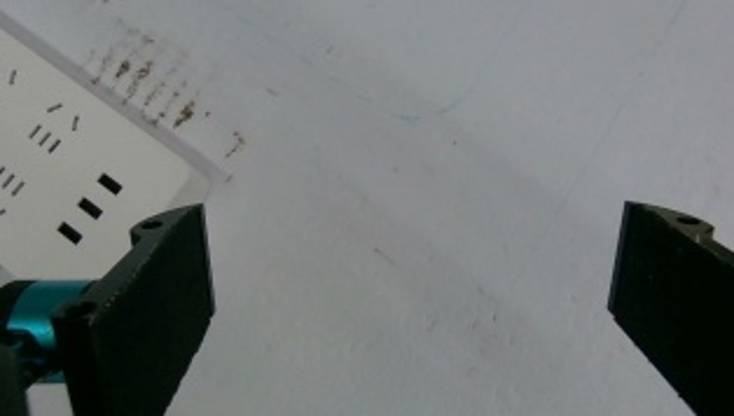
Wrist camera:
point (571, 391)–point (559, 356) distance (millimetres) = 16
point (559, 356) farther than point (155, 407) by (millimetres) = 165
sensor-to-point (347, 176) distance (millimetres) = 260
